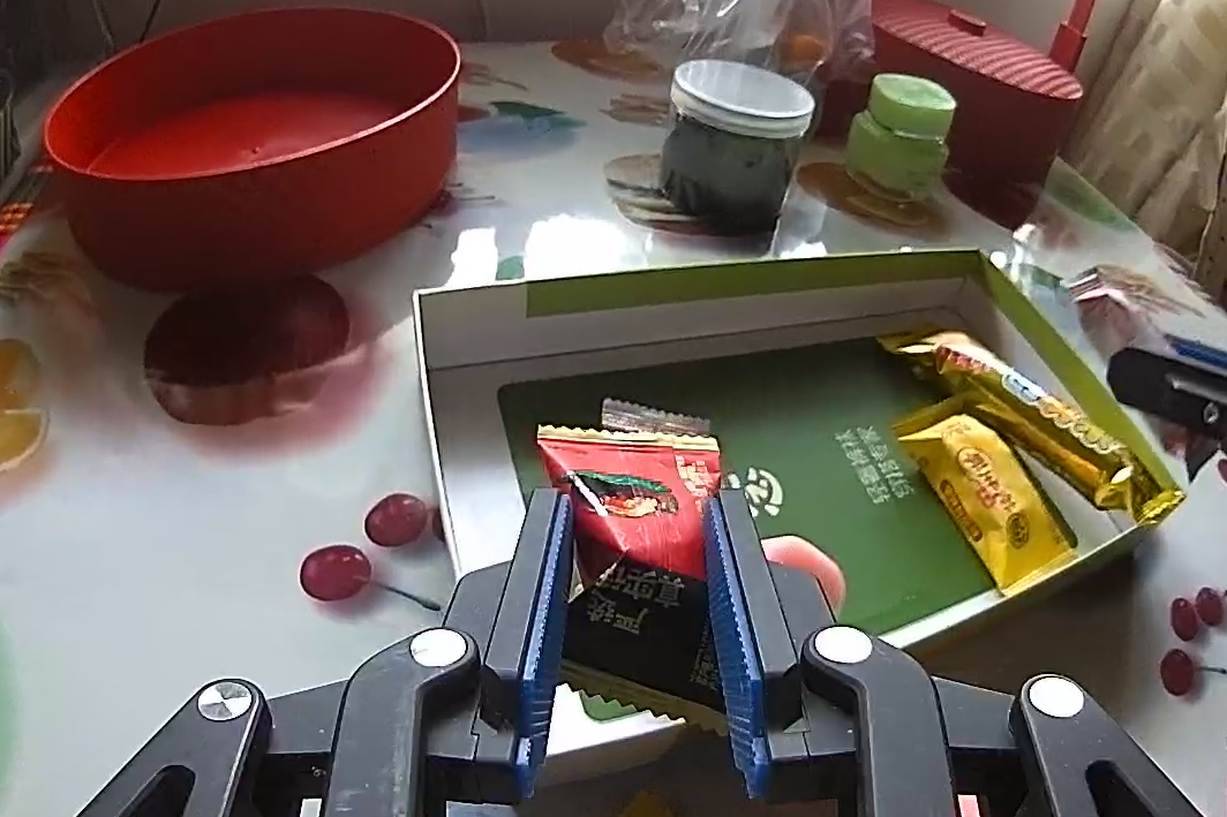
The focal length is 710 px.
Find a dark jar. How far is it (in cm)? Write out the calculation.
Location: (734, 144)
Opposite edges: (671, 127), (795, 167)
Size in pixels = sqrt((795 - 671)^2 + (167 - 127)^2) = 130 px
Real size ≈ 6.5 cm
Depth = focal length * real size / size in pixels = 710 * 6.5 / 130 = 35.5 cm
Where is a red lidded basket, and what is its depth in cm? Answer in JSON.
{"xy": [971, 63], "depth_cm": 41.8}
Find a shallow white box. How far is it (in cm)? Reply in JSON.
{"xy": [475, 409], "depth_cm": 23.3}
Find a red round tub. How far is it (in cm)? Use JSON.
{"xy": [256, 144], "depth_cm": 33.8}
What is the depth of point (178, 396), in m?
0.214
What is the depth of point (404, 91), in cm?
38.0
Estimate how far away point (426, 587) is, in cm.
18.4
